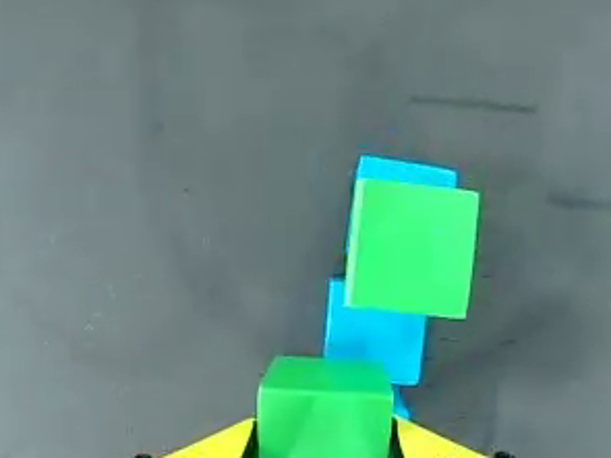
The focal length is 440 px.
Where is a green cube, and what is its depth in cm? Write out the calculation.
Position in the image: (415, 233)
Endpoints: (405, 311), (419, 185)
Apparent size = sqrt((419 - 405)**2 + (311 - 185)**2) = 127 px
Physical size ~ 2.9 cm
Depth = focal length * physical size / apparent size = 440 * 2.9 / 127 = 10.0 cm
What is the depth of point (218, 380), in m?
0.158
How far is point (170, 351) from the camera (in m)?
0.158
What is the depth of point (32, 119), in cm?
15.7
